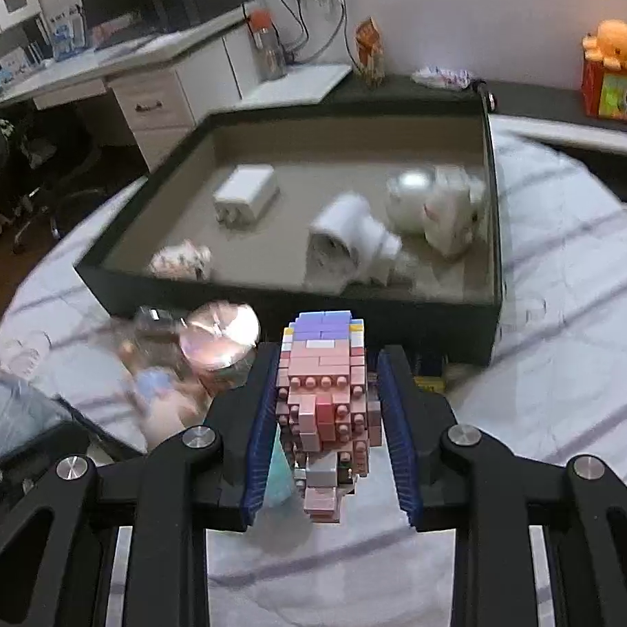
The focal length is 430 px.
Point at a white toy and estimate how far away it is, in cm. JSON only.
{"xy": [241, 201], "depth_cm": 33.8}
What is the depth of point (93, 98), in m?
2.030
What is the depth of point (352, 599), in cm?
13.8
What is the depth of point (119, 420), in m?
0.228
